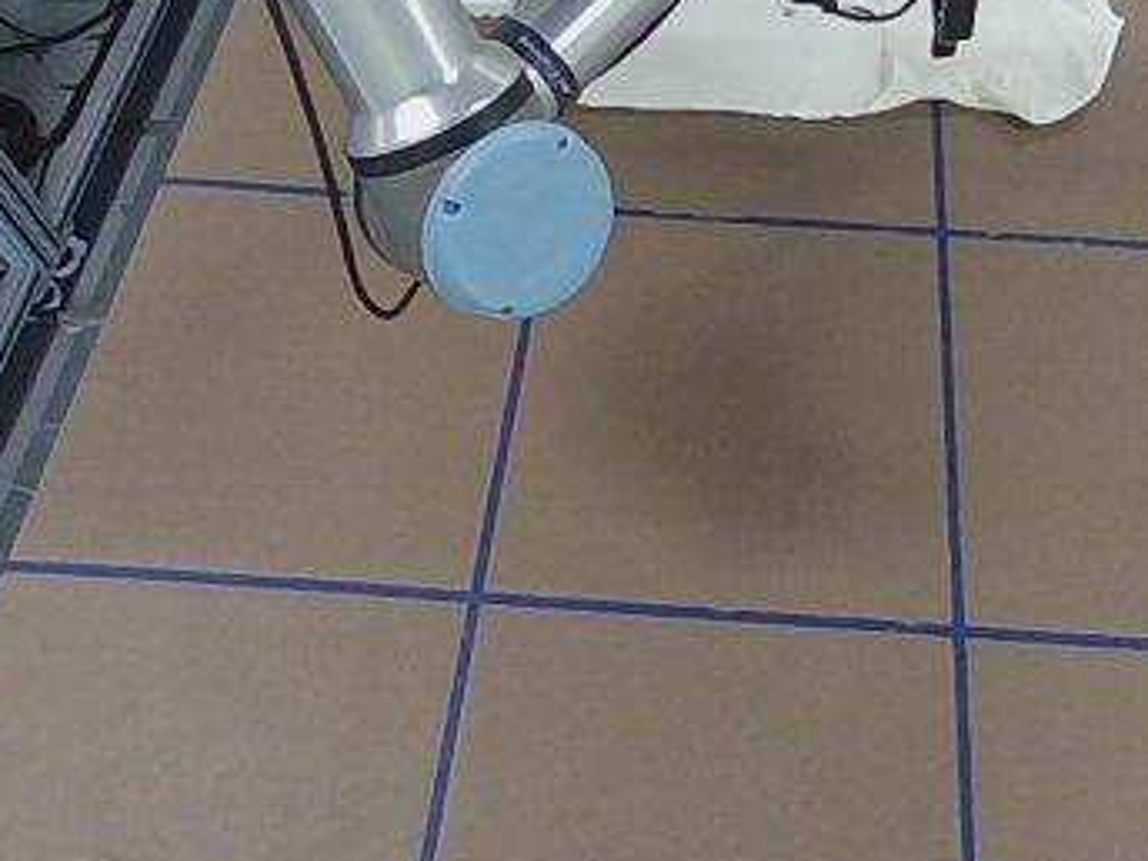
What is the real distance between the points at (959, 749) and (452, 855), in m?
0.39
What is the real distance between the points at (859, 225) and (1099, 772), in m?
0.54
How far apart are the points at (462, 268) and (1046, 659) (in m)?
0.60
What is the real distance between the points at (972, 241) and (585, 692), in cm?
56.5
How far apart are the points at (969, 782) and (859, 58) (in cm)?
75.3
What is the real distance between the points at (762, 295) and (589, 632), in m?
0.36
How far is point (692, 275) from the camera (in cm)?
119.9
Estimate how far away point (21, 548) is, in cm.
103.8
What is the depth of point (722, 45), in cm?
137.8
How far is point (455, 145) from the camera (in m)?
0.67
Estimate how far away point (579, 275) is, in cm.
73.0
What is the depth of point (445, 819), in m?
0.92
